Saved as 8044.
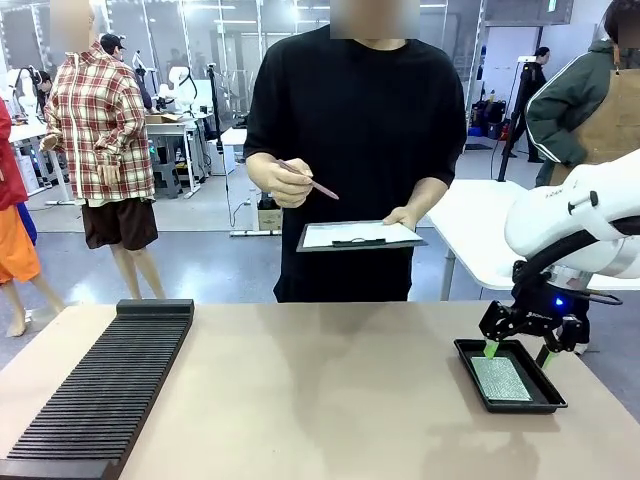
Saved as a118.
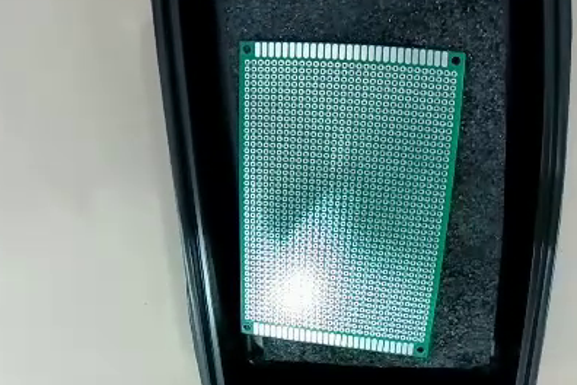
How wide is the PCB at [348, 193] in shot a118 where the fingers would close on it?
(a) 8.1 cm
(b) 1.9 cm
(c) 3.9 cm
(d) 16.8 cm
(a) 8.1 cm

